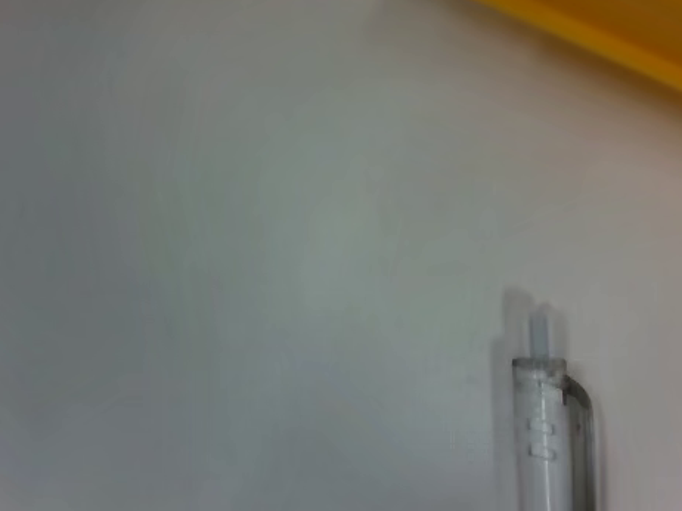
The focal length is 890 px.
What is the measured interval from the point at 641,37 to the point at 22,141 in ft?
0.42

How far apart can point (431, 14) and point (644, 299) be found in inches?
3.00

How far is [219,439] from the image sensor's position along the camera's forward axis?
0.19 m

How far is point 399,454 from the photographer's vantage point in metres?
0.19

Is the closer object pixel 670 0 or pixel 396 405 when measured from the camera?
pixel 670 0

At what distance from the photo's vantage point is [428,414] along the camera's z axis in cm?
19.0

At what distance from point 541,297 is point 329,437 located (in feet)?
0.18

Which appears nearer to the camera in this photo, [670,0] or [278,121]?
[670,0]

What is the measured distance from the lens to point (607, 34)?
164 millimetres

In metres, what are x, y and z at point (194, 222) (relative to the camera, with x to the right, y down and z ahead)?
(-0.032, -0.007, 0.194)

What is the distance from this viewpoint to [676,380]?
0.19 meters

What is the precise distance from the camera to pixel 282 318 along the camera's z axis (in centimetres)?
19.2

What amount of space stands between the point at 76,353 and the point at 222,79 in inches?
2.66

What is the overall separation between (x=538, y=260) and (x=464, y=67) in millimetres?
45

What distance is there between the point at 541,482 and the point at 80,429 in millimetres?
98

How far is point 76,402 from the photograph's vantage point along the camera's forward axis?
192 millimetres

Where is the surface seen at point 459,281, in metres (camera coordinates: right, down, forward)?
(0.025, 0.006, 0.192)

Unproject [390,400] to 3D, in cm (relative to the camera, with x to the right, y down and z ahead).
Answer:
(1.1, 3.1, 19.0)

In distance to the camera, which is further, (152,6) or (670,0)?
(152,6)

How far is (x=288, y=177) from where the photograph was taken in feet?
0.64

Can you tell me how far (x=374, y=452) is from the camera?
0.623 ft
